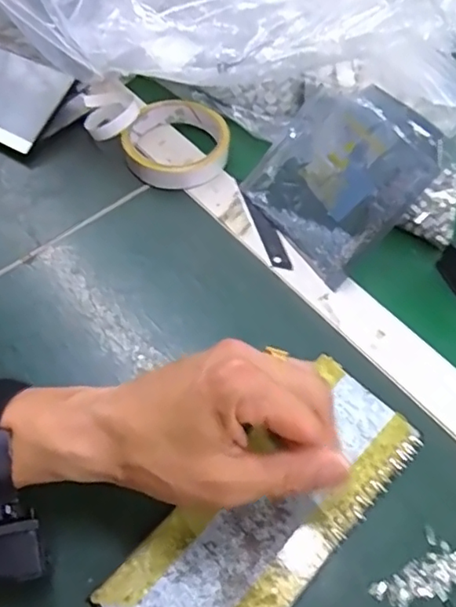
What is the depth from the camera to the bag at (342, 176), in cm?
43.3
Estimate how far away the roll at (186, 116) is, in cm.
49.5
